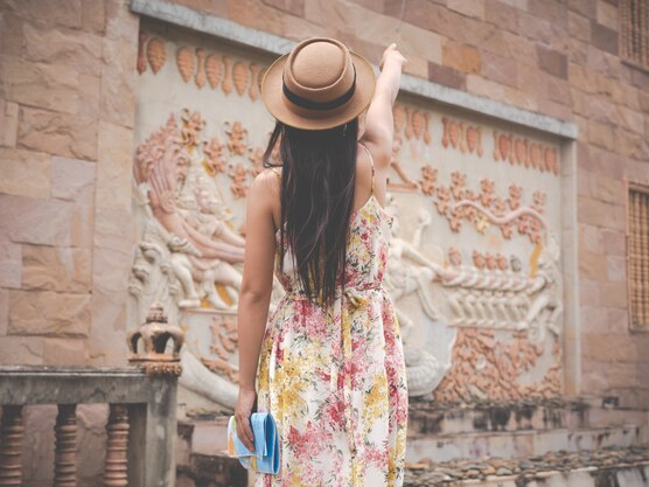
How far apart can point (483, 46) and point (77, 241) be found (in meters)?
4.61

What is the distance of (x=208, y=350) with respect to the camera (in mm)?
6284

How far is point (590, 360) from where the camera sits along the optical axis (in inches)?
367

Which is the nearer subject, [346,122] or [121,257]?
[346,122]

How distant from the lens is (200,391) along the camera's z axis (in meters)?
6.14

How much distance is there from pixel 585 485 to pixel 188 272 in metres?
2.90

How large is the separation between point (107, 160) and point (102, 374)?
6.29 ft

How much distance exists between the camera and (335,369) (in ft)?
8.38

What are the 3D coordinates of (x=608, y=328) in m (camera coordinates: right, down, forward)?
(2.90, 0.87, 9.59)

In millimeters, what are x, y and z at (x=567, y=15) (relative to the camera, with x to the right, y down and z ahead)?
(2478, -2318, 9578)

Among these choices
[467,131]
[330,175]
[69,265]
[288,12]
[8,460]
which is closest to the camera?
[330,175]

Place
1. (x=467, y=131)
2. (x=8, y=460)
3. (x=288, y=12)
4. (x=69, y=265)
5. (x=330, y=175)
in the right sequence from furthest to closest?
1. (x=467, y=131)
2. (x=288, y=12)
3. (x=69, y=265)
4. (x=8, y=460)
5. (x=330, y=175)

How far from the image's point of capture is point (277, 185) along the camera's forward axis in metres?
2.55

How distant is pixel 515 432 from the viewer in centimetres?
687

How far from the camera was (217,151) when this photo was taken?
6515 mm

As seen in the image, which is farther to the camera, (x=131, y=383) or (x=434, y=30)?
(x=434, y=30)

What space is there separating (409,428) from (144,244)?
7.35 feet

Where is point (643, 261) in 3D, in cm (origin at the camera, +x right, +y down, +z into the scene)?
(349, 19, 1028)

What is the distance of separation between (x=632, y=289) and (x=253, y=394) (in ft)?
27.0

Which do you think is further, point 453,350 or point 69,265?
point 453,350

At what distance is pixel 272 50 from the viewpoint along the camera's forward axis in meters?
6.82

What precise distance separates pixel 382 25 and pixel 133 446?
4525 mm

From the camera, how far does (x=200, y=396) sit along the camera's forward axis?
616 centimetres
